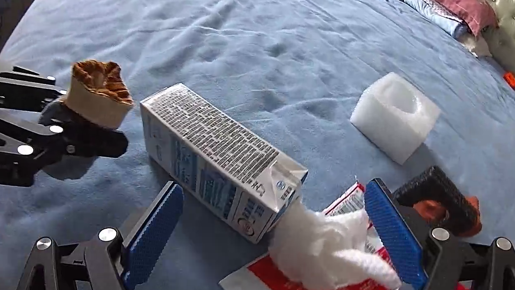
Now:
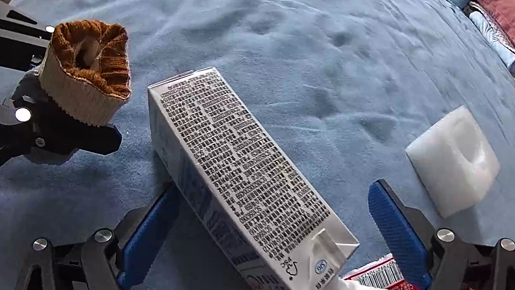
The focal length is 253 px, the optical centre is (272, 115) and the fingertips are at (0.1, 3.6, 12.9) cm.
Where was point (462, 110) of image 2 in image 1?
[392, 74]
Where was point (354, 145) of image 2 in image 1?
[302, 124]
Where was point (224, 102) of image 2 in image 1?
[192, 101]
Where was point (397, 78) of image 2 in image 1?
[333, 69]
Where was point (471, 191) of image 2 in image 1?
[414, 134]
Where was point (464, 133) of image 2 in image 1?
[397, 92]
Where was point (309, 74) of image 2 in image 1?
[254, 81]
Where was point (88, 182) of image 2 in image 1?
[102, 189]
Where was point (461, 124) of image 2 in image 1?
[393, 86]
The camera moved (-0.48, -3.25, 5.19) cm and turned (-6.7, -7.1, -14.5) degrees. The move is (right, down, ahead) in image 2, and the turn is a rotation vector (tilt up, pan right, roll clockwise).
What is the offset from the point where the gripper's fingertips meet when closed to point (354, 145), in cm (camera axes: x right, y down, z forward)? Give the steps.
Match in image 1: (302, 124)
Lens distortion: small
Without the rotation = (302, 124) rotated by (6.7, 7.1, 14.5) degrees = (335, 106)
Parallax in y = 106 − 145 = -39 px
Pixels from centre = 106 − 115 = -9 px
Depth = (focal length × move down − pixels from centre × move ahead) ÷ parallax = (253 × (-3.25) − (-9) × 5.19) ÷ (-39) = (-822.25 − (-46.71)) ÷ (-39) = -775.54 ÷ (-39) = 19.9 cm
Right of the camera ≈ 6.7 cm
Down from the camera ≈ 2.4 cm
From the fingertips = (right, down, depth) − fingertips = (6.7, 2.4, 19.9) − (0.1, 3.6, 12.9) = (6.6, -1.2, 7.0) cm
If I closed now, would that point be between the fingertips? no
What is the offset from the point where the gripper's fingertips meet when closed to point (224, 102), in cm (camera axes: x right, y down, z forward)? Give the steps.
Match in image 1: (192, 101)
Lens distortion: small
Without the rotation = (192, 101) rotated by (6.7, 7.1, 14.5) degrees = (234, 57)
Parallax in y = 57 − 102 = -45 px
Pixels from centre = 57 − 115 = -58 px
Depth = (focal length × move down − pixels from centre × move ahead) ÷ parallax = (253 × (-3.25) − (-58) × 5.19) ÷ (-45) = (-822.25 − (-301.02)) ÷ (-45) = -521.23 ÷ (-45) = 11.6 cm
Right of the camera = (x − centre x) × depth ÷ focal length = (224 − 272) × 11.6 ÷ 253 = -2.2 cm
Down from the camera = (y − centre y) × depth ÷ focal length = (102 − 115) × 11.6 ÷ 253 = -0.6 cm
From the fingertips = (right, down, depth) − fingertips = (-2.2, -0.6, 11.6) − (0.1, 3.6, 12.9) = (-2.3, -4.2, -1.3) cm
If I closed now, would that point be between the fingertips? no
